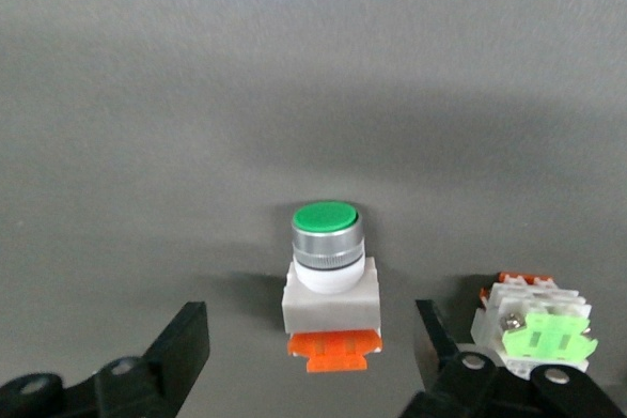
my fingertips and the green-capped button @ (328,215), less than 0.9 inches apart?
No.
